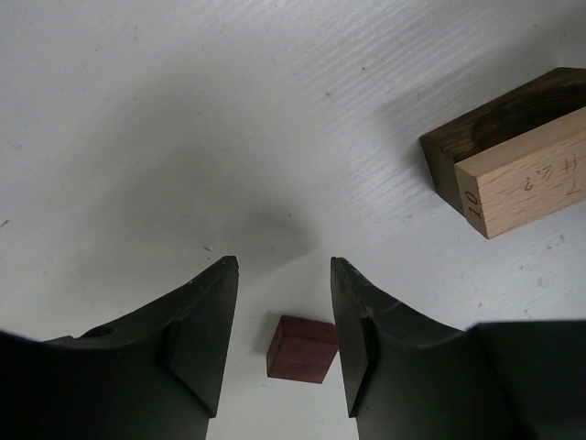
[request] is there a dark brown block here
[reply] Yes
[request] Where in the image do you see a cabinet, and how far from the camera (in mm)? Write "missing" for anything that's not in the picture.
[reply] missing
